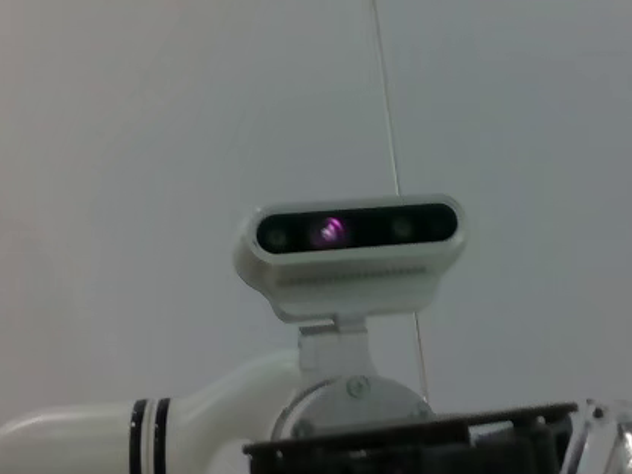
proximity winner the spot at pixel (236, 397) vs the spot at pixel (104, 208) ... spot at pixel (236, 397)
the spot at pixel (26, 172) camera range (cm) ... 80.7
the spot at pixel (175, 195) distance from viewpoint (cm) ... 79.7
